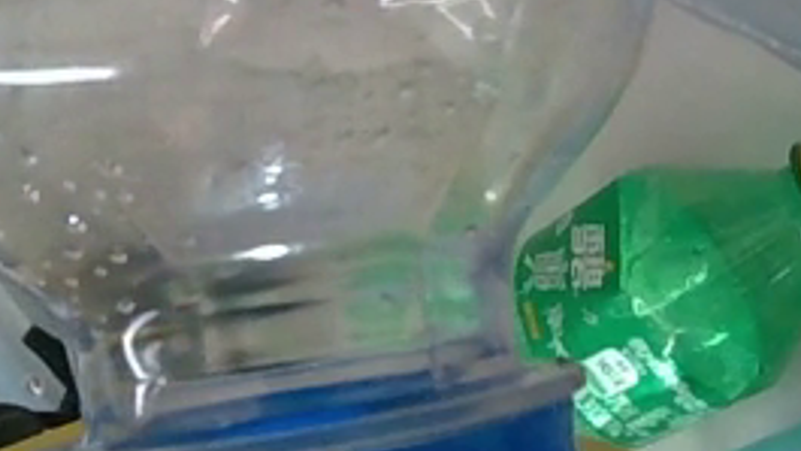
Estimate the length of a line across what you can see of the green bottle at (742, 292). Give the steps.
Real span ~ 5.2 cm
Opposite edges: (682, 171), (781, 369)
Span in the image = sqrt((781 - 682)**2 + (369 - 171)**2) = 221 px
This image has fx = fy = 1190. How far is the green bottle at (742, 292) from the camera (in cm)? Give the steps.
Depth = focal length * real span / span in the image = 1190 * 5.2 / 221 = 28.0 cm
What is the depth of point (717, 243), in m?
0.28
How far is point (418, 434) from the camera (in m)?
0.06
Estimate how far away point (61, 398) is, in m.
0.53
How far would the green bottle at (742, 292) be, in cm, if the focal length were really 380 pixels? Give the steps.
Depth = focal length * real span / span in the image = 380 * 5.2 / 221 = 8.9 cm
